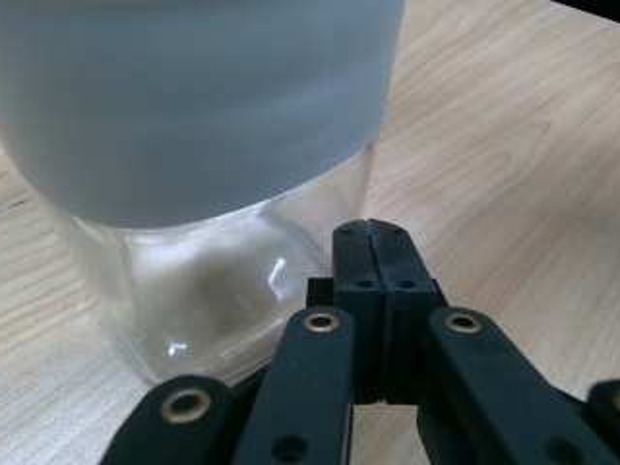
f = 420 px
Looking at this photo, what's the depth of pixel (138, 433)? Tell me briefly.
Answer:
2.1 in from the camera.
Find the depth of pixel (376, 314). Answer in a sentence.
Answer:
It's roughly 3.2 in from the lens.
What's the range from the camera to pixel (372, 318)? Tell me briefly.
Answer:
3.2 in, roughly.
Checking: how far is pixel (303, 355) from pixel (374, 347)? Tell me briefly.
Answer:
Roughly 0.9 in in a straight line.
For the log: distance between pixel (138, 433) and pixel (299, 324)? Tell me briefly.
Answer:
About 1.2 in apart.
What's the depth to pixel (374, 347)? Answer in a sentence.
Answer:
It's 3.3 in away.
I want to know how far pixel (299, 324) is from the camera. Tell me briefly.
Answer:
About 2.9 in.
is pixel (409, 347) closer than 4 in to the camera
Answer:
Yes.
